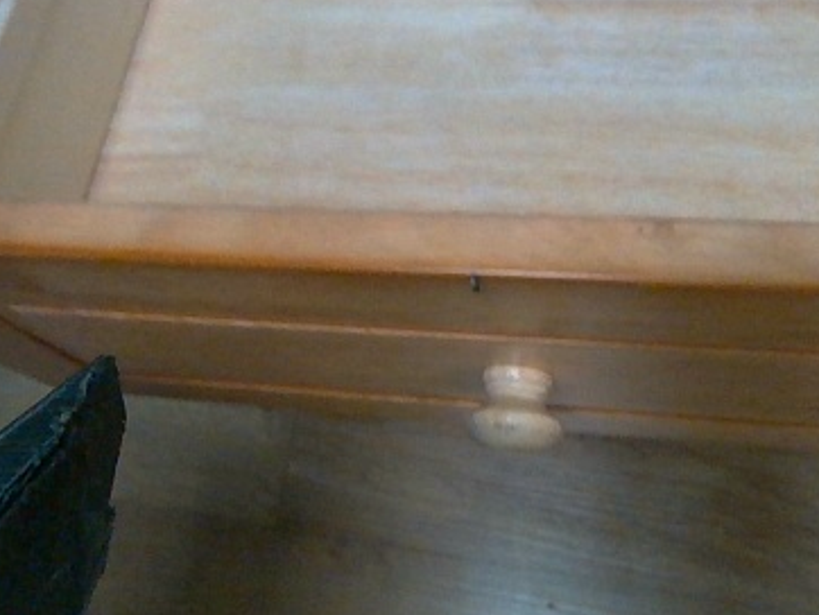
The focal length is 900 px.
Question: Sideways adjustment for the drawer at (421, 243) in cm? Count right as positive.
Answer: -0.4

Question: If the gripper moves 3 centimetres in the direction it points, is it still short of the drawer at (421, 243), or not? (yes/no)
Answer: yes

